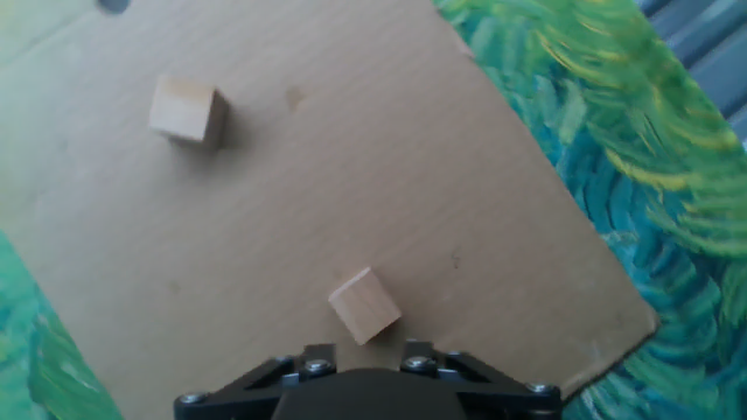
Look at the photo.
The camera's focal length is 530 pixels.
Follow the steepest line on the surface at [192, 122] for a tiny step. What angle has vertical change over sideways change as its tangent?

about 3 degrees

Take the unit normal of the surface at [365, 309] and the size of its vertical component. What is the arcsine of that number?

about 84 degrees

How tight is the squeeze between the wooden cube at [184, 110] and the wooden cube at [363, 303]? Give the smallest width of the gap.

about 10.7cm

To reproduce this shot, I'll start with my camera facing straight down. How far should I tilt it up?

about 4 degrees

